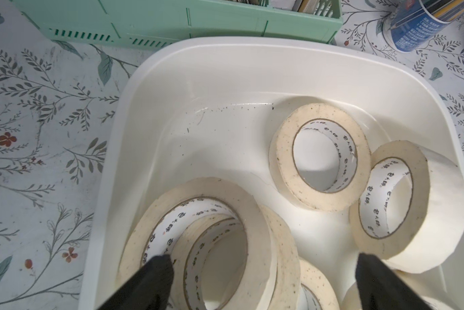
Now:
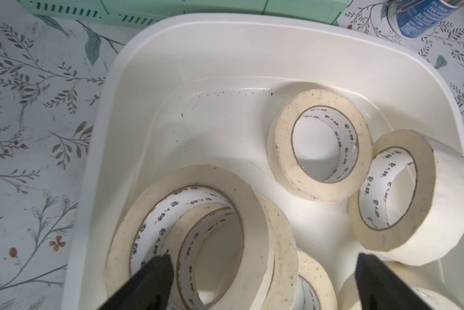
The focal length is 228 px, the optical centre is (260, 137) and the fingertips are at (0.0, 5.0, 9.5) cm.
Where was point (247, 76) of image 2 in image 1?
[250, 92]
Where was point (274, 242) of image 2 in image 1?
[276, 250]
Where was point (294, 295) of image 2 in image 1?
[297, 303]
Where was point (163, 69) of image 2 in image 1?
[171, 87]
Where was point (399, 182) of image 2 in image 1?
[398, 191]
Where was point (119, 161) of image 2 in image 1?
[130, 174]
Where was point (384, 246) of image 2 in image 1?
[384, 254]
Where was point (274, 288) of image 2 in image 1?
[277, 295]
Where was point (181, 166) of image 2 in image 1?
[187, 179]
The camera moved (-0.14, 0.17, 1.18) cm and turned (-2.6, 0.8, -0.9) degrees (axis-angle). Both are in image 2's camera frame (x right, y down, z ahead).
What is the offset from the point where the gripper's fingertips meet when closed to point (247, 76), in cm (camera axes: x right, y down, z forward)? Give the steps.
In image 1: (250, 92)
Lens distortion: small
With the camera's turn undone = (250, 92) rotated by (2.6, -0.8, 0.9) degrees = (247, 81)
Disparity in y = 81 - 76 = 5 px, too small to triangulate
Depth ≈ 26.6 cm
Right of the camera ≈ -1.5 cm
Down from the camera ≈ -6.6 cm
Offset = (right, down, depth) - fingertips = (-1.5, -6.6, 26.6) - (0.0, 5.0, 9.5) = (-1.5, -11.6, 17.1) cm
Would closing now pinch that exact spot? no
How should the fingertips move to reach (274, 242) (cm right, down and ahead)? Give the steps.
In image 1: (276, 250)
Lens distortion: small
With the camera's turn undone = (276, 250) rotated by (2.6, -0.8, 0.9) degrees = (271, 238)
Disparity in y = 238 - 242 = -4 px, too small to triangulate
Depth ≈ 18.2 cm
Right of the camera ≈ 1.1 cm
Down from the camera ≈ 7.8 cm
Offset = (right, down, depth) - fingertips = (1.1, 7.8, 18.2) - (0.0, 5.0, 9.5) = (1.1, 2.8, 8.7) cm
Would closing now pinch that exact spot? no
